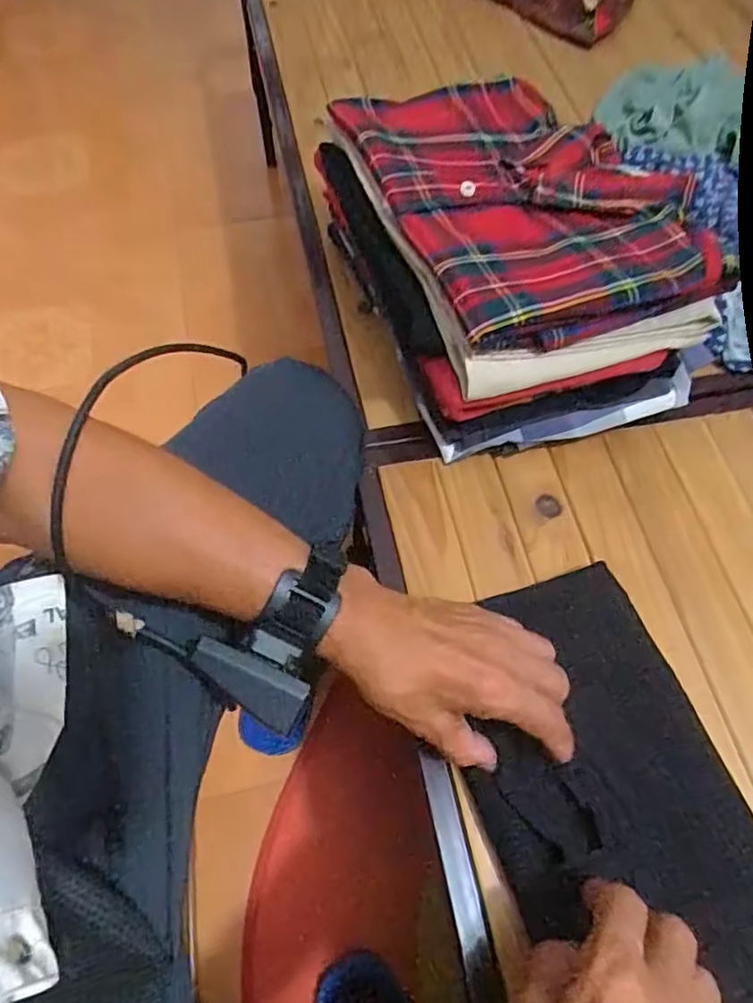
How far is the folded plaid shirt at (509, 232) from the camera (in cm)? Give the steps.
Edge pixels: (328, 106), (736, 274)
Physical size: about 36.1 cm
Apparent size = sqrt((736 - 328)^2 + (274 - 106)^2) = 441 px
Focal length: about 610 px
Distance = focal length * physical size / apparent size = 610 * 36.1 / 441 = 49.9 cm
